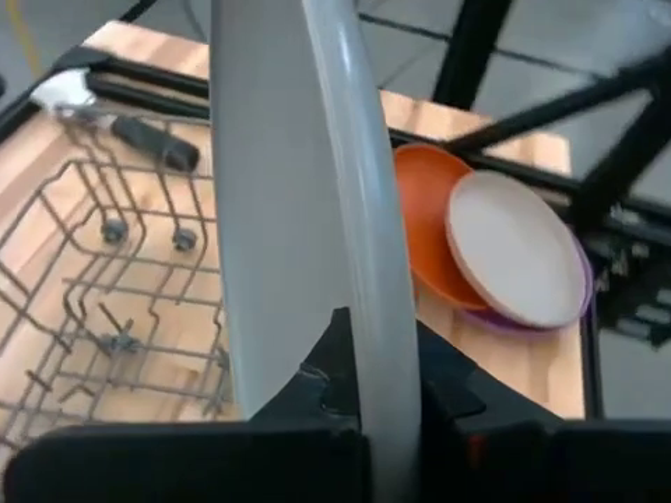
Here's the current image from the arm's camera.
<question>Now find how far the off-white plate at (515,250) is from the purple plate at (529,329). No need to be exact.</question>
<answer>The purple plate at (529,329) and the off-white plate at (515,250) are 4 in apart.</answer>
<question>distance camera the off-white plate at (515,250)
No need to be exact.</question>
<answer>The camera sees the off-white plate at (515,250) at a depth of 20 in.</answer>
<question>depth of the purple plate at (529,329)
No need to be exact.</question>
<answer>Along the camera's viewing axis, the purple plate at (529,329) is 18 in out.</answer>
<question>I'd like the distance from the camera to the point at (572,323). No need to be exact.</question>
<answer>From the viewpoint of this photo, the point at (572,323) is 20 in away.</answer>
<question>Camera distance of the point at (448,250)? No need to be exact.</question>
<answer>Looking through the camera, the point at (448,250) is about 19 in away.</answer>
